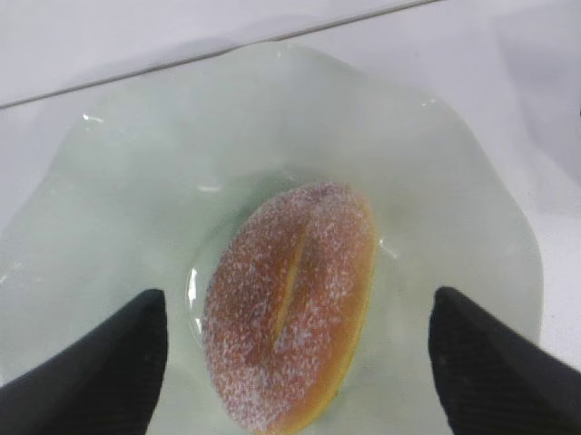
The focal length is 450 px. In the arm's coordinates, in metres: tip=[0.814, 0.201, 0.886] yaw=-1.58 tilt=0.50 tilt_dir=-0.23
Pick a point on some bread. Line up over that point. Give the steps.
Bread: at (290, 298)
Where the gripper would land: (284, 304)
Error right in the picture ≈ 0.003 m
Error up in the picture ≈ 0.002 m
Picture right, in the arm's axes = (cos(yaw), sin(yaw)) = (cos(-1.58), sin(-1.58)) = (-0.009, -1.000)
Picture up, in the arm's axes = (-sin(yaw), cos(yaw)) = (1.000, -0.009)
Move = error right * picture right + error up * picture up = 0.003 * (-0.009, -1.000) + 0.002 * (1.000, -0.009) = (0.002, -0.003) m
Goal = tip + move = (0.814, 0.201) + (0.002, -0.003) = (0.816, 0.198) m
Length of the move = sqrt(0.002^2 + (-0.003)^2) = 0.004 m
Lined up to begin with (within 0.02 m)? 0.004 < 0.02, so yes
